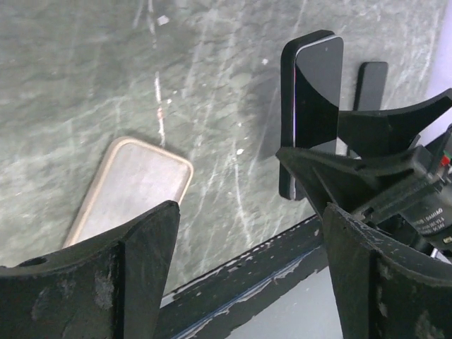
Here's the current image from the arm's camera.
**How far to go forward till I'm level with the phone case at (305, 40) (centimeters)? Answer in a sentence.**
The fingertips would draw even with the phone case at (305, 40) after a forward move of 14.3 cm.

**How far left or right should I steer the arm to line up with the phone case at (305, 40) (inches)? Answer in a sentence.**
The arm's lateral step to align the jaws with the phone case at (305, 40) is 1.5 in right.

